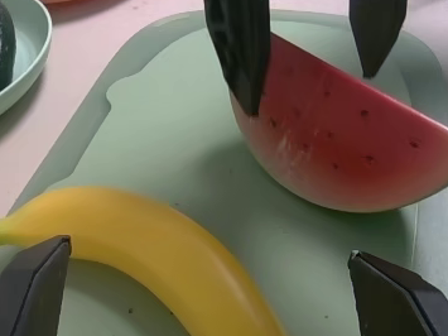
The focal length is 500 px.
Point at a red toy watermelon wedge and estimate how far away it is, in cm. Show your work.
Position in the image: (341, 144)
Opposite edges: (316, 202), (376, 90)
Span in the image = √((376 − 316)² + (202 − 90)²) = 127 px
Real span ≈ 5.4 cm
Depth = focal length × real span / span in the image = 500 × 5.4 / 127 = 21.3 cm
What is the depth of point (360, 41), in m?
0.266
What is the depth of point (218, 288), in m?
0.180
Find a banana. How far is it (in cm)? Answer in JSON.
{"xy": [123, 230], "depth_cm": 20.0}
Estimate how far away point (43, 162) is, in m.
0.277
